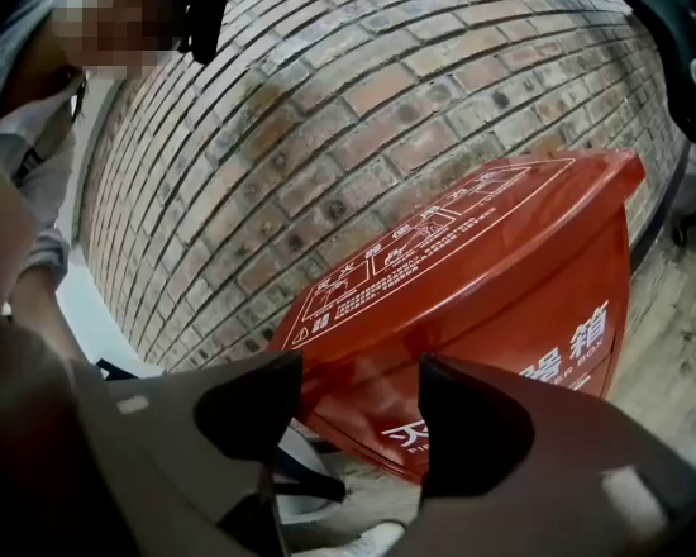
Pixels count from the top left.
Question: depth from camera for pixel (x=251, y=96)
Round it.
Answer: 24 centimetres

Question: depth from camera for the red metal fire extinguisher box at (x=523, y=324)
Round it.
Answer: 8 centimetres

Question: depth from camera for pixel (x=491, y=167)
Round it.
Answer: 18 centimetres

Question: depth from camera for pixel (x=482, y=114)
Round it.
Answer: 20 centimetres

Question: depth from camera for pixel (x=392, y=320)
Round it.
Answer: 10 centimetres

